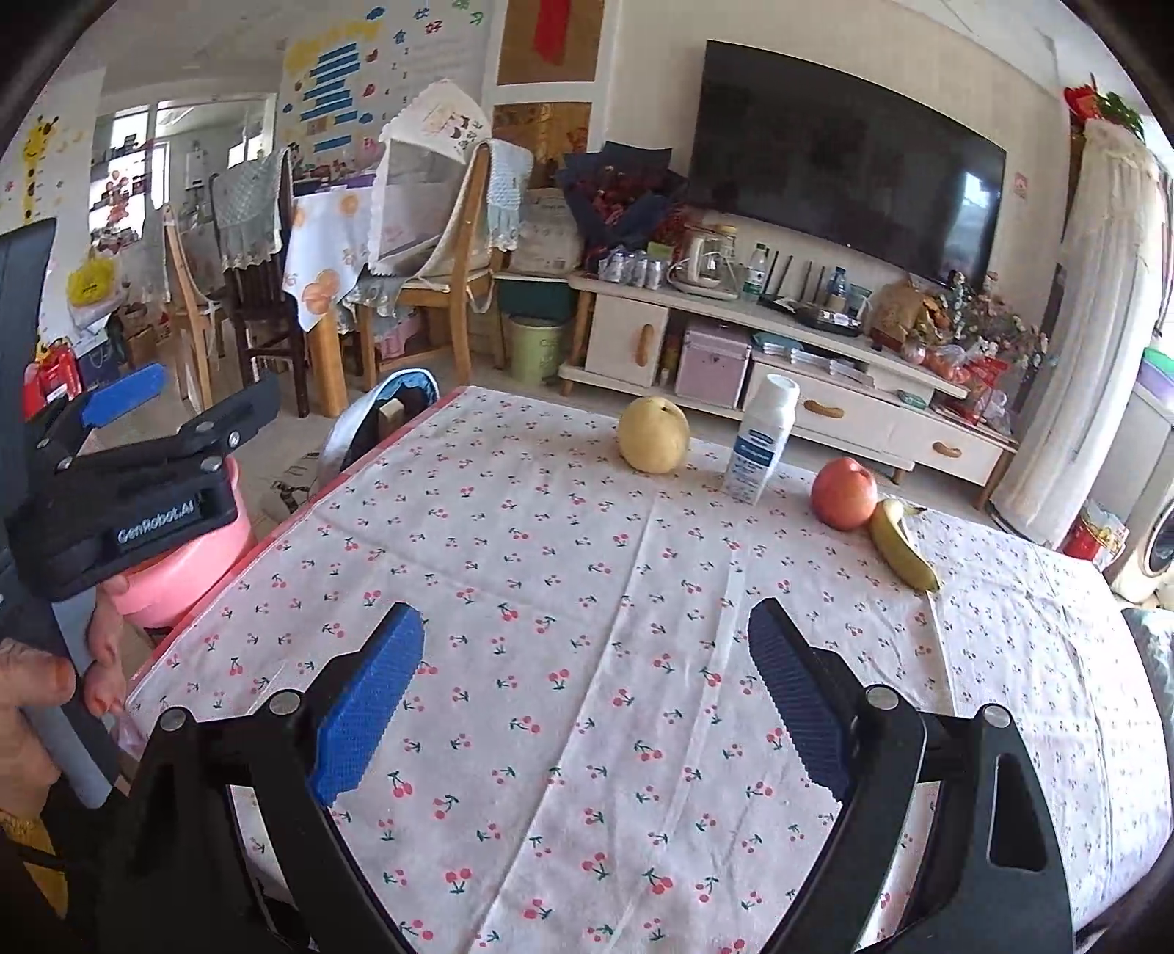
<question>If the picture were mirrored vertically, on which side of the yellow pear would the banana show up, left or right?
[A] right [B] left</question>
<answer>[A] right</answer>
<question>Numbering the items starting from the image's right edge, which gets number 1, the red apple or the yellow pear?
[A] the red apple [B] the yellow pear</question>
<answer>[A] the red apple</answer>
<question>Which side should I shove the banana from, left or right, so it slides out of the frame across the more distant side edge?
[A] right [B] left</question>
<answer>[A] right</answer>
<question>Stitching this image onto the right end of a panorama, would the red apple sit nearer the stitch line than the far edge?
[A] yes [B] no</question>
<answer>[B] no</answer>
